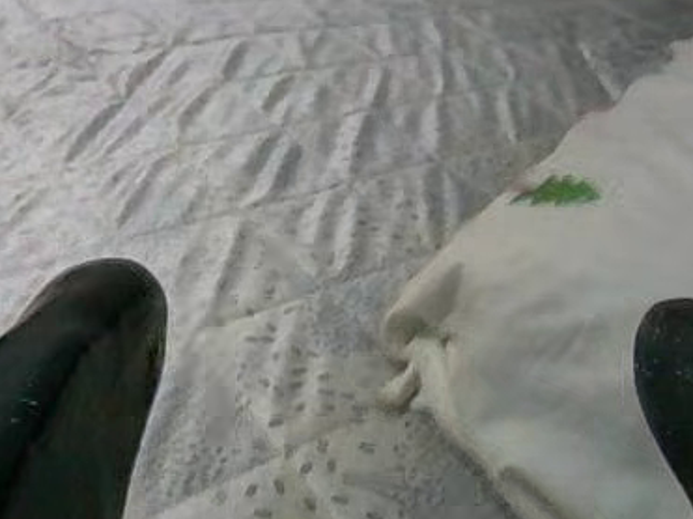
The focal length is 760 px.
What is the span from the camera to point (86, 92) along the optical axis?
665 millimetres

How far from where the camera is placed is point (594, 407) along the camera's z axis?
1.155 ft

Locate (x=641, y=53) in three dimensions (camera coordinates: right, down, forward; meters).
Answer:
(0.368, -0.257, 0.940)

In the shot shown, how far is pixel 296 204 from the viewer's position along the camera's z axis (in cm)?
57.1

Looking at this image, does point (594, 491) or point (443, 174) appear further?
point (443, 174)

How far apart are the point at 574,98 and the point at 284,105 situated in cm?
31.9

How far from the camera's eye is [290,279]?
1.638ft

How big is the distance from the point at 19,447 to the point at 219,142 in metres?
0.578

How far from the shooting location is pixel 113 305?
0.086m

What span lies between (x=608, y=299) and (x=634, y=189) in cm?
7.6

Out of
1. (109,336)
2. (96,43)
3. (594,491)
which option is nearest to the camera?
(109,336)

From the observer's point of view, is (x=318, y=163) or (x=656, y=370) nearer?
(x=656, y=370)

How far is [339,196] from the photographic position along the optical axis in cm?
58.6

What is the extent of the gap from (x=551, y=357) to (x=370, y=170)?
11.67 inches

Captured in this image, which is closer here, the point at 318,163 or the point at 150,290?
the point at 150,290

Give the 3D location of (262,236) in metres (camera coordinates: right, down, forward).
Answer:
(-0.058, -0.016, 0.533)

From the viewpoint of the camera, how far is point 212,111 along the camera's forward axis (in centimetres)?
66.8

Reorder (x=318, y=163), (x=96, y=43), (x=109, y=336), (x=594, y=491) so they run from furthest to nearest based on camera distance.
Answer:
(x=96, y=43) > (x=318, y=163) > (x=594, y=491) > (x=109, y=336)

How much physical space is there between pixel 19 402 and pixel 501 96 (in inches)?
29.93

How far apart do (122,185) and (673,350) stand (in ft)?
1.673

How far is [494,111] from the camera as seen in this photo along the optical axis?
2.461 ft

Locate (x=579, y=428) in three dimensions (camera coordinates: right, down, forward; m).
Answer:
(0.110, 0.080, 0.356)

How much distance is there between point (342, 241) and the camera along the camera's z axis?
1.772 feet
